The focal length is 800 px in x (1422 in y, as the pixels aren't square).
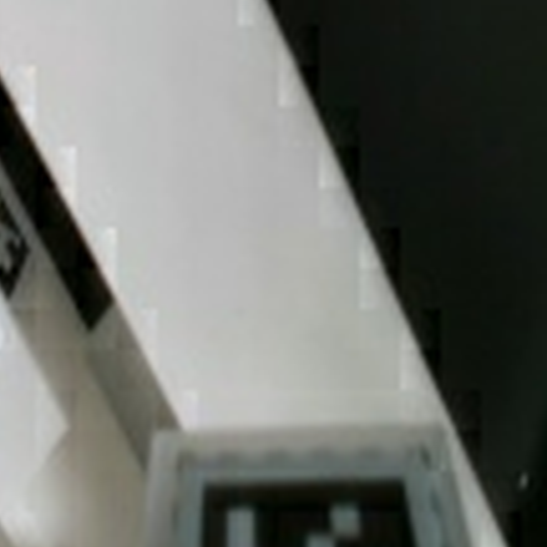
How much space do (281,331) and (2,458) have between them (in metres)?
0.097

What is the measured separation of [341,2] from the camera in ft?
0.677

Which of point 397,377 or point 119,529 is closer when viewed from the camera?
point 397,377

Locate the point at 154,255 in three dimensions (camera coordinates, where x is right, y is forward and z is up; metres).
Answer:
(-0.016, 0.107, 0.001)

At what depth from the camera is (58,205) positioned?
20.7 centimetres

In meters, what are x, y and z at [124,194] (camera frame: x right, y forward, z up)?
(-0.020, 0.105, 0.006)

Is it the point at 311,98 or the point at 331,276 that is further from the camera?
the point at 311,98

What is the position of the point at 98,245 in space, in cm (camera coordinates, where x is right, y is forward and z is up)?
(-2.3, 10.6, 0.2)

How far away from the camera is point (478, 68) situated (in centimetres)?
21.3

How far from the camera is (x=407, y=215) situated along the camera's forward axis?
8.60 inches

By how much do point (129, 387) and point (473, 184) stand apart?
9.8cm

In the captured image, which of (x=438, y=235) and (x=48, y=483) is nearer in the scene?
(x=48, y=483)

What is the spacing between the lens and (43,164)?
0.205 m

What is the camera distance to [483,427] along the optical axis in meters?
0.232

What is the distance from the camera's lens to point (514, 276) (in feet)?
0.737

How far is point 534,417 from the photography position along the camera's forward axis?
0.233 m

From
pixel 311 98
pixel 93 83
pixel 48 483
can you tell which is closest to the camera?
pixel 93 83

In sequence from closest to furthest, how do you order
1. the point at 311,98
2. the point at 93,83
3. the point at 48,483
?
the point at 93,83
the point at 48,483
the point at 311,98

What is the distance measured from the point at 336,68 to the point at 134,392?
0.073 meters

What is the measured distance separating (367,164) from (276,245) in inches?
4.30

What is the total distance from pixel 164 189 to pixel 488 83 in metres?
0.132

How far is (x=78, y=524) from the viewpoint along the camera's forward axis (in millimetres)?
190
